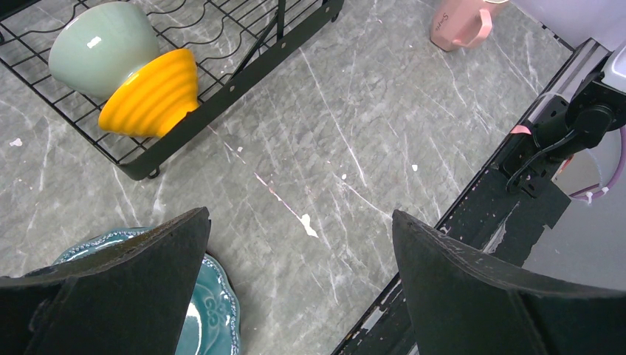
(1) The pale green bowl seen at (105, 44) is the goal: which vertical direction on screen gets the orange-yellow bowl seen at (153, 100) there?
Solution: up
(2) Should the gripper move to the right or to the left in order to pull away from the orange-yellow bowl seen at (153, 100)?
Solution: right
(3) As seen in the frame, should the orange-yellow bowl seen at (153, 100) be carried up or down to reach the teal plate seen at (210, 334)?
Solution: down
(4) Is the pale green bowl seen at (105, 44) currently positioned right of the claw? Reply YES or NO.
Solution: NO
